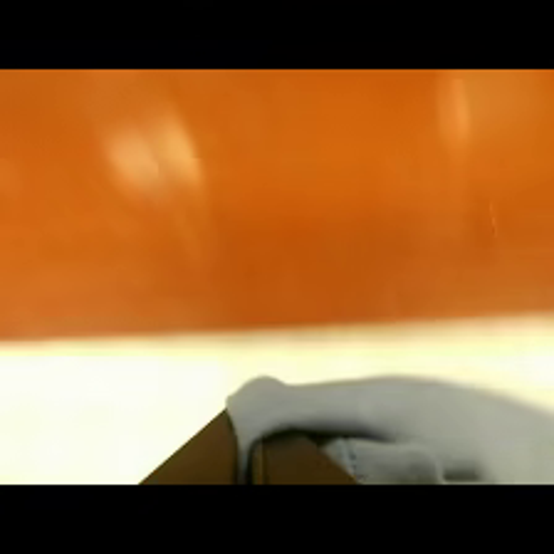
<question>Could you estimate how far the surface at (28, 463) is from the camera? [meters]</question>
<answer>about 0.571 m</answer>
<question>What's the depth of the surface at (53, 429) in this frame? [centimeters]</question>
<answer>about 57.8 cm</answer>
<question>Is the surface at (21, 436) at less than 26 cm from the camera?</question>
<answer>no</answer>
